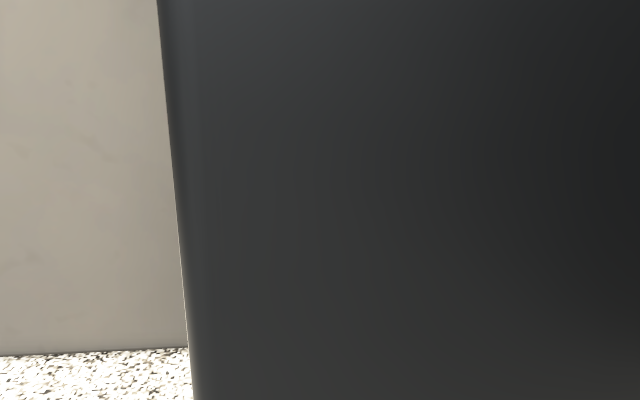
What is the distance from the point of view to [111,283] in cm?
62.5

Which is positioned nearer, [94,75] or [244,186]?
[244,186]

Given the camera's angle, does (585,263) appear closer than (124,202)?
Yes

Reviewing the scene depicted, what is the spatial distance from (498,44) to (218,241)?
24.9cm

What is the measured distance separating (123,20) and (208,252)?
1.088ft

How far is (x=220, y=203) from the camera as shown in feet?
1.082

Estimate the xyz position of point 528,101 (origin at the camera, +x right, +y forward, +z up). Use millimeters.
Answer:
(155, 329, 73)

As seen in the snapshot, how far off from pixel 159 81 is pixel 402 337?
0.405 m

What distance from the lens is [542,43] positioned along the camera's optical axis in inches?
12.42

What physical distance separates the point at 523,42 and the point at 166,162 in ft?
1.428

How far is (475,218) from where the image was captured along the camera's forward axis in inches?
14.11

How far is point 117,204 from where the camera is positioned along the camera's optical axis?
0.587 m

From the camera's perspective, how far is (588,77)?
328mm

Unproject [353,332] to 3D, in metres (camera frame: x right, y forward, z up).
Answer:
(0.029, 0.384, -0.114)

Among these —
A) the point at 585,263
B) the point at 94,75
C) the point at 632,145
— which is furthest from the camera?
the point at 94,75

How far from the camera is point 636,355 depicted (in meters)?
0.430

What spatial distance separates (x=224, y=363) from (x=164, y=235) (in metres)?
0.280

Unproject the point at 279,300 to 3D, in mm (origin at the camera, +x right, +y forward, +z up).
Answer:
(-33, 364, -82)

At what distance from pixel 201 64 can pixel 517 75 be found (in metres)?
0.223

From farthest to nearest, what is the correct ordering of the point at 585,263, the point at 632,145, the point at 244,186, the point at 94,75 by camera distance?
the point at 94,75 > the point at 585,263 > the point at 632,145 > the point at 244,186

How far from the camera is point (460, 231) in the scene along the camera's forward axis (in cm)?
36.1

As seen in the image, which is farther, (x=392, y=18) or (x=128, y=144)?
(x=128, y=144)

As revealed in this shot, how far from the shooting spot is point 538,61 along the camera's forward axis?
12.58 inches
